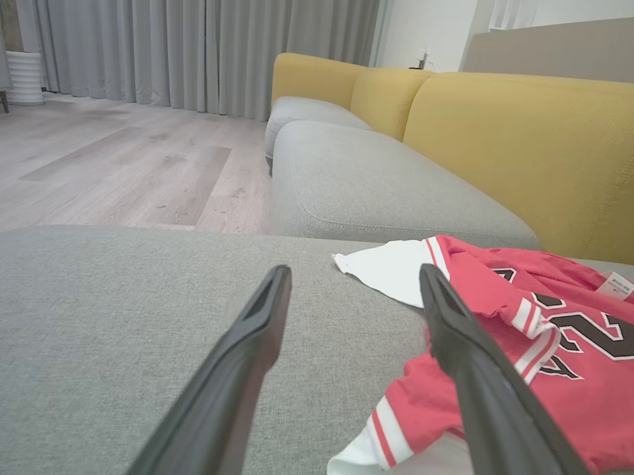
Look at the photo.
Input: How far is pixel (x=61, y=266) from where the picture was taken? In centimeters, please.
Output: Around 30.3 cm.
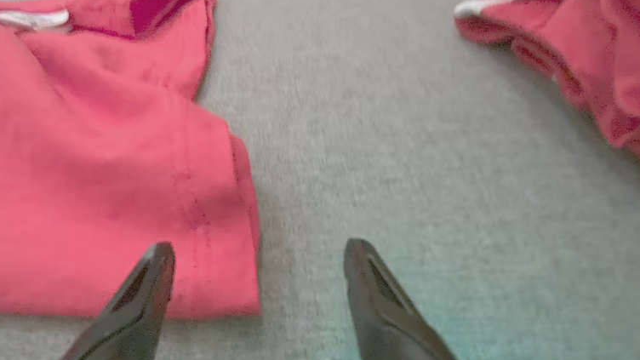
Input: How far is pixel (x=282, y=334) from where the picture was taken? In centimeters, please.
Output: Around 10.7 cm.
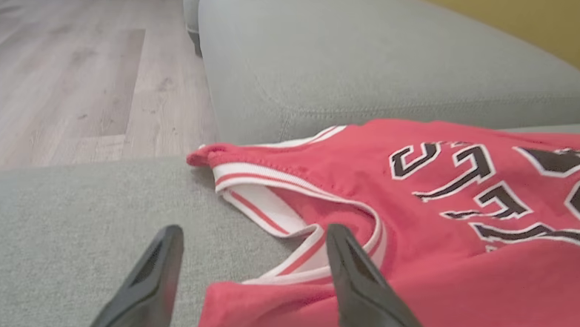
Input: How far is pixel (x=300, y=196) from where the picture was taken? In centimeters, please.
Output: Around 21.4 cm.
